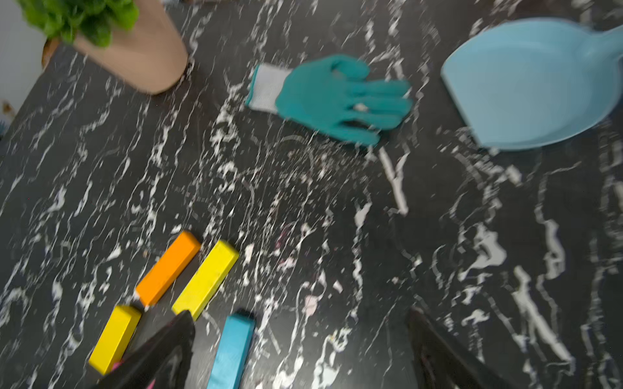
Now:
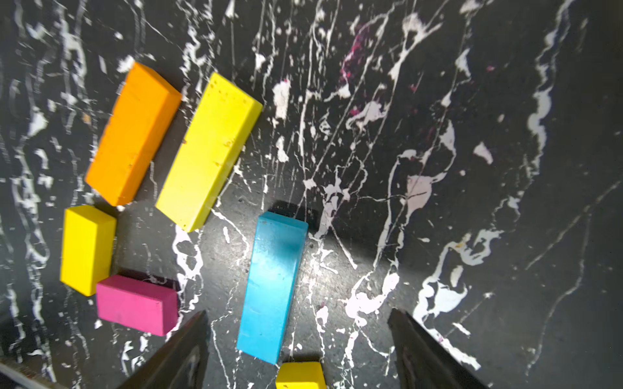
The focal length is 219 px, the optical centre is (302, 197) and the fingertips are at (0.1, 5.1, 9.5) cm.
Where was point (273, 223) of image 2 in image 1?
[236, 320]
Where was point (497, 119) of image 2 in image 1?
[341, 271]
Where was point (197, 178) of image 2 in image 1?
[198, 291]
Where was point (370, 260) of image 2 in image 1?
[287, 347]
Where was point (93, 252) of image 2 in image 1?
[121, 337]
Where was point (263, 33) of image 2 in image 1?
[244, 224]
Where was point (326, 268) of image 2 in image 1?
[263, 353]
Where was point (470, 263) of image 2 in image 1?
[338, 350]
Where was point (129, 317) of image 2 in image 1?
out of view
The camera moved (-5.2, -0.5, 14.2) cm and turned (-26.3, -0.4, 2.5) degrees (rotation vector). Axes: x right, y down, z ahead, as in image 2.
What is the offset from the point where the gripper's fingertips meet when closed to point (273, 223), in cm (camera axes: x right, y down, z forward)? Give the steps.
In image 1: (236, 320)
Lens distortion: small, but non-square pixels can throw off triangulation
Depth by eye: about 12.7 cm
Right of the camera = (x - centre x) * depth / focal length = (273 - 302) * 12.7 / 219 = -1.7 cm
Down from the camera = (y - centre y) * depth / focal length = (223 - 197) * 12.7 / 219 = 1.5 cm
Offset = (right, down, depth) - fingertips = (-1.7, 1.5, 12.7) - (0.1, 5.1, 9.5) = (-1.8, -3.6, 3.2) cm
Between the fingers? no
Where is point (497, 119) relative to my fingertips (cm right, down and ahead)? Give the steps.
In image 1: (341, 271)
Lens distortion: small
With the camera's turn undone = (341, 271) rotated by (26.3, 0.4, -2.5) degrees = (342, 166)
Shift in x = 342 - 497 = -155 px
Pixels from centre = 342 - 302 = 40 px
Depth = (focal length * move right - pixels from centre * move ahead) / shift = (219 * (-5.2) - 40 * 14.2) / (-155) = (-1138.8 - 568) / (-155) = -1706.8 / (-155) = 11.0 cm
Right of the camera: about 9.9 cm
Down from the camera: about -3.6 cm
Offset = (right, down, depth) - fingertips = (9.9, -3.6, 11.0) - (0.1, 5.1, 9.5) = (9.8, -8.7, 1.5) cm
Between the fingers? no
